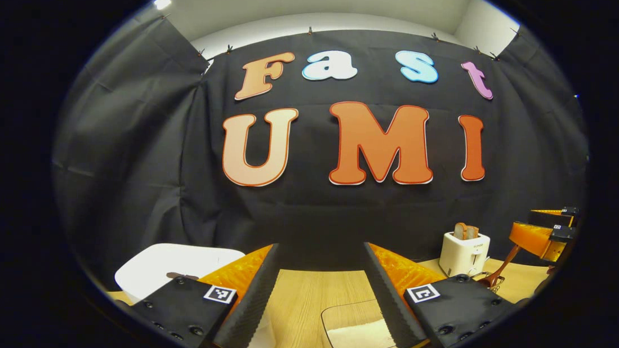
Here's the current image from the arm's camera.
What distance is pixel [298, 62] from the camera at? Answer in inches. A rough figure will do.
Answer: About 22 in.
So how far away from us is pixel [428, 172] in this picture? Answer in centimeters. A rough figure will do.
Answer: About 46 cm.
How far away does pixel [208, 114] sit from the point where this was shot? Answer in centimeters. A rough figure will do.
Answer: About 60 cm.
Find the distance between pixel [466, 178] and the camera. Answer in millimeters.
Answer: About 418 mm.
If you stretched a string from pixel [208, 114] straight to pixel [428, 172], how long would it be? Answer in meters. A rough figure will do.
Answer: About 0.81 m.
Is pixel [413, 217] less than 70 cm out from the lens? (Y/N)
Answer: Y.
